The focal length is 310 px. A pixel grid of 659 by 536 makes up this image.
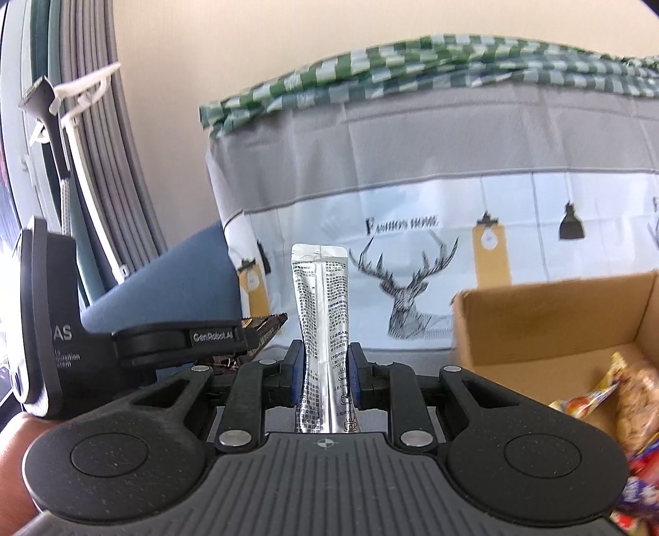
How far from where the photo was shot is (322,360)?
0.144 meters

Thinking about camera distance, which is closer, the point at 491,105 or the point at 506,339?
the point at 506,339

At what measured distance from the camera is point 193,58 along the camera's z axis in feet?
2.125

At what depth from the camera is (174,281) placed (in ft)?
1.327

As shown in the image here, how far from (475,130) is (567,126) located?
0.642 ft

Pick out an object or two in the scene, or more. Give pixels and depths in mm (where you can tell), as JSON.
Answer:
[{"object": "bar", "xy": [268, 324]}, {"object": "green checked cloth", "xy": [412, 70], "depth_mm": 426}, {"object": "open cardboard box", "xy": [536, 330], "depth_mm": 274}, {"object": "silver stick sachet", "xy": [319, 313], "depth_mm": 162}, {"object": "cream wall", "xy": [247, 62], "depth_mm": 636}]

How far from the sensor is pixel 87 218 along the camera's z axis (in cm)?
59.7

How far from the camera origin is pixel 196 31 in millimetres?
608

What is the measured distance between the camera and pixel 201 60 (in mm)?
649

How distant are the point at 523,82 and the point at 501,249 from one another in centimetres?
32.2

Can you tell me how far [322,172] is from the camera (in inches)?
20.86

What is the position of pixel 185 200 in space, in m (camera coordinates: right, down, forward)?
(-0.430, -0.230, 0.851)

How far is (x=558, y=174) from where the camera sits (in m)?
0.407

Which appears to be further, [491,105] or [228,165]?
[228,165]

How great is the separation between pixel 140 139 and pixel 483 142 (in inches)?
37.27

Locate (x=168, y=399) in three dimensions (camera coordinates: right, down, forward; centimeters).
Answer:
(-4.4, 3.5, 7.4)

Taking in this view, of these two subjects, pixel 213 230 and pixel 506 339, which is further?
pixel 213 230

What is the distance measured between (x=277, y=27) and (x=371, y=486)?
33.92 inches
